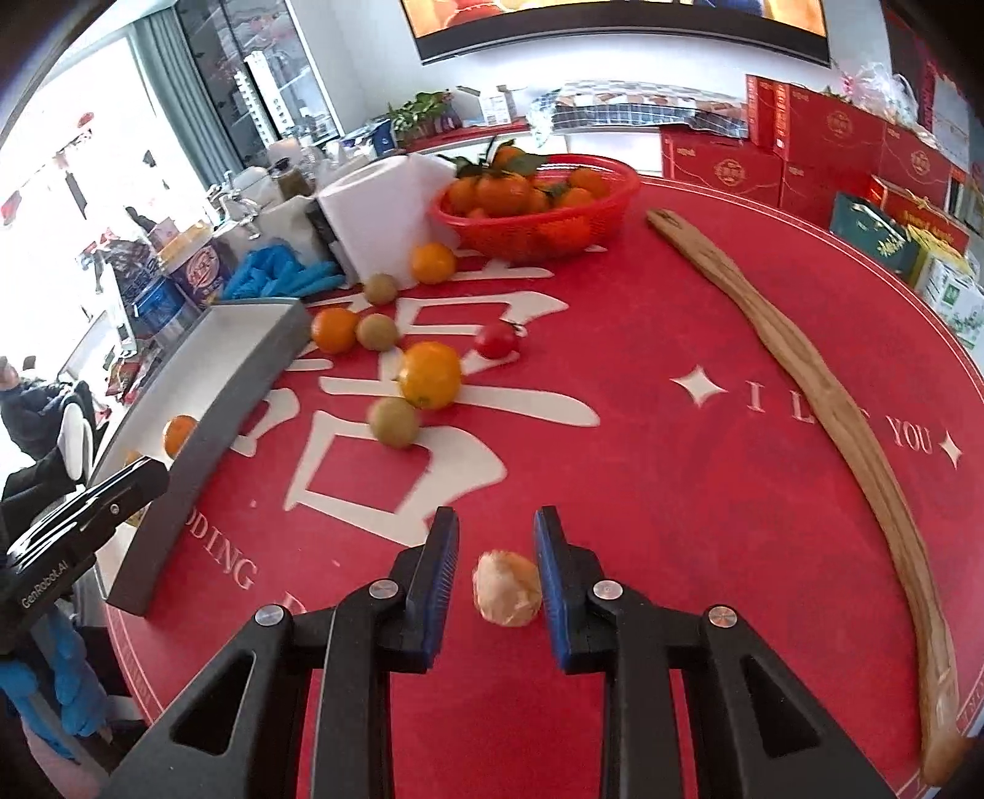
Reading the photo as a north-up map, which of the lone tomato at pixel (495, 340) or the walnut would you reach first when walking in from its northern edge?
the lone tomato
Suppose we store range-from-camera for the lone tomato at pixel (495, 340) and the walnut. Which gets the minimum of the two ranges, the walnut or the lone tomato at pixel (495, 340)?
the walnut
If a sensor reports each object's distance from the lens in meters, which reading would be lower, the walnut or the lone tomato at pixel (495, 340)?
the walnut
